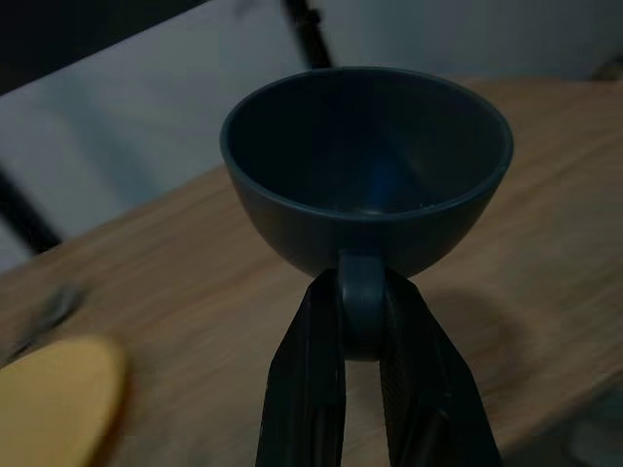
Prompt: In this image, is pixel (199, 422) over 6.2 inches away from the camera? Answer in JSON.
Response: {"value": true}

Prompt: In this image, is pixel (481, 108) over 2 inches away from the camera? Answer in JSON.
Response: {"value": true}

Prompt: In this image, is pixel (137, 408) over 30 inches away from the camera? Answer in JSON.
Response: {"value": false}

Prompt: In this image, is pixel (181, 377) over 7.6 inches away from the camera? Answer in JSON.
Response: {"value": true}

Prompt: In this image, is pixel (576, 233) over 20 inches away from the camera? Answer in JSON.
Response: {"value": false}

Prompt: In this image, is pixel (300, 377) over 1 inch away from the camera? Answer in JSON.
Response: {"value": true}

